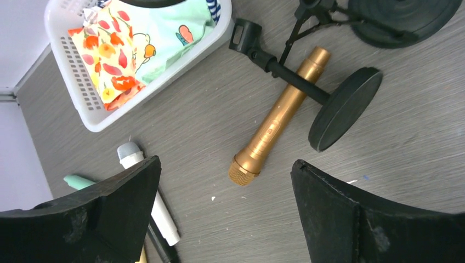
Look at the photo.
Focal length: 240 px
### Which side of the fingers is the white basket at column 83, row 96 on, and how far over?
0.274 meters to the left

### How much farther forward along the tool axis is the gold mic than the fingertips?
0.120 meters

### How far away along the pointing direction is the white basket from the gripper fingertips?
0.262 meters

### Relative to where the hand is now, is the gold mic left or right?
Right

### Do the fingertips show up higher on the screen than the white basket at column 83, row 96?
No

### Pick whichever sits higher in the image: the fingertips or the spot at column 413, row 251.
The fingertips

